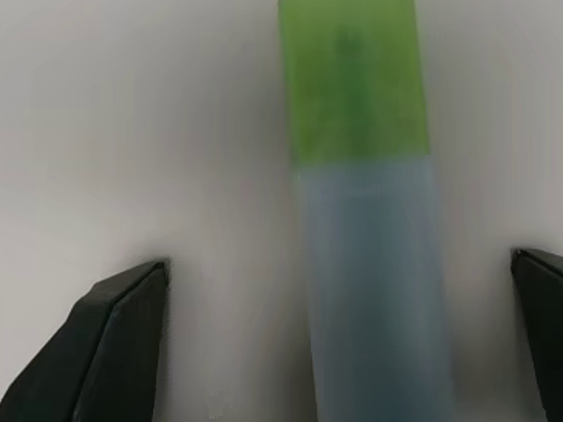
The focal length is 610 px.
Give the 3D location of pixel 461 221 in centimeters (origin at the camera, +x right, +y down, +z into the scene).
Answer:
(3.5, 0.2, 11.8)

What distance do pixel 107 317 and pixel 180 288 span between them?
0.03m

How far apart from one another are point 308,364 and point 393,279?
2.4 centimetres

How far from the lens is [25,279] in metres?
0.13

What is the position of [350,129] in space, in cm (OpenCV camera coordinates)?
(1.3, -1.5, 11.3)

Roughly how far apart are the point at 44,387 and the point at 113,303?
20 mm

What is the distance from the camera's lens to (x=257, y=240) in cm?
12.0

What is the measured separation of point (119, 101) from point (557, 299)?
92mm

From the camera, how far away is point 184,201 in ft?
0.41

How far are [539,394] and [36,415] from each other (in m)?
0.09

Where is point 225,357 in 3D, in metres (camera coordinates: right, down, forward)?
(-0.011, 0.029, 0.119)

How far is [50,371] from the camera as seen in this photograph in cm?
8.4

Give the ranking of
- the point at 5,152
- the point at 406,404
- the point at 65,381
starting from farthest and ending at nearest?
1. the point at 5,152
2. the point at 406,404
3. the point at 65,381

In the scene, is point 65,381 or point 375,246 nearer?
point 65,381

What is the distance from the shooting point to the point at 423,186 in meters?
0.11

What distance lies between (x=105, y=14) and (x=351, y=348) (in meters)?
0.09

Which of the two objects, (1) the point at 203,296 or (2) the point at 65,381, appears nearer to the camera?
(2) the point at 65,381

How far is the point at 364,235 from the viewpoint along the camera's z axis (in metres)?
0.11

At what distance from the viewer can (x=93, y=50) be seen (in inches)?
5.14

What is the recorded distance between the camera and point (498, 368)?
0.11m

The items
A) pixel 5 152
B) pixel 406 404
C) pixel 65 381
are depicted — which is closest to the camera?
pixel 65 381

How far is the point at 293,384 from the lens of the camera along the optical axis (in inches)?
4.59
